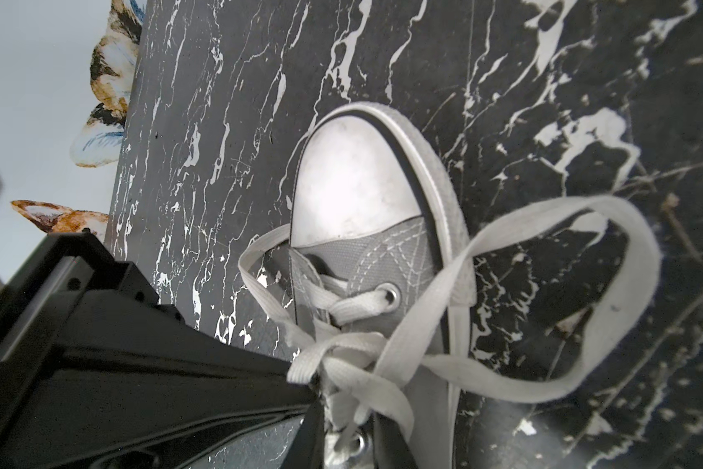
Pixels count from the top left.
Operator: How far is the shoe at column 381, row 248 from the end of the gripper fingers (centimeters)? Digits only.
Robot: 5.4
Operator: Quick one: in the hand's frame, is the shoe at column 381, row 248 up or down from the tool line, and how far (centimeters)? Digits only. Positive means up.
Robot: 4.5
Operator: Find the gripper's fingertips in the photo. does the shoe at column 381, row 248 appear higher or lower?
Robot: higher
